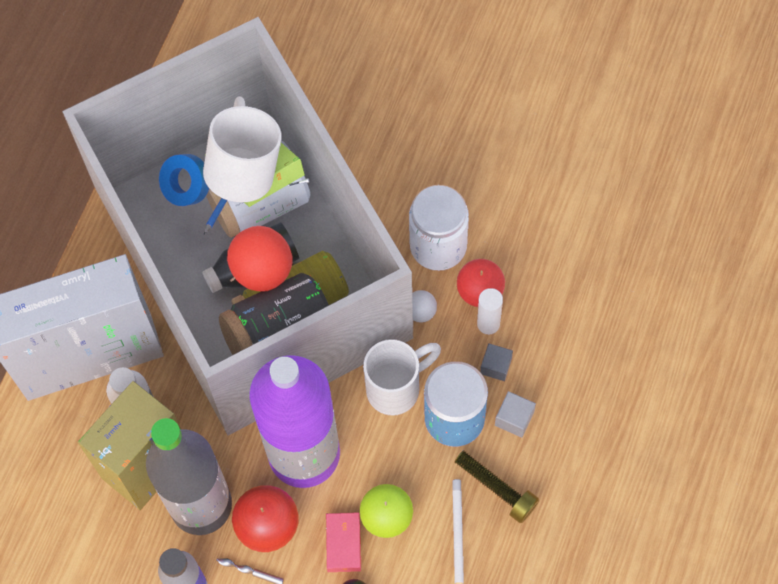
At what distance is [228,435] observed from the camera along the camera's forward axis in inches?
82.89

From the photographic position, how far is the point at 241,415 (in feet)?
6.785

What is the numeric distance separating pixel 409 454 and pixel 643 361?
1.027 feet

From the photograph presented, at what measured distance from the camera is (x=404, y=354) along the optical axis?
2079 millimetres

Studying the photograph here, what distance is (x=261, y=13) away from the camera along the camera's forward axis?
232.4cm

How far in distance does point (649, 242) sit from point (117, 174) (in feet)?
2.250

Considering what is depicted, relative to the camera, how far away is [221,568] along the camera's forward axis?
2.047 m

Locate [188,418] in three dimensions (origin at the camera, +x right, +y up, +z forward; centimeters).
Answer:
(-24.7, -15.5, 211.6)

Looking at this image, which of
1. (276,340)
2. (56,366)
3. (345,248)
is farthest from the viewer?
(345,248)

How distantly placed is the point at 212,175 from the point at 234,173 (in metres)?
0.036

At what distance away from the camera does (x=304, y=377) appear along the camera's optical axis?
183.8 centimetres

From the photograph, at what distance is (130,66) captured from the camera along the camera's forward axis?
333.8 cm

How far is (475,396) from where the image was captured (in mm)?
2003

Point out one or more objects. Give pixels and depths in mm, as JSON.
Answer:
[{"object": "box", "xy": [126, 443], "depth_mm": 1939}, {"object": "block", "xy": [515, 414], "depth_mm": 2070}]

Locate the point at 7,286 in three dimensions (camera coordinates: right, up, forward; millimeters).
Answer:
(-704, 10, 3175)

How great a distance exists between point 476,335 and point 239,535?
0.391m

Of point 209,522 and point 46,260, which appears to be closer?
point 209,522
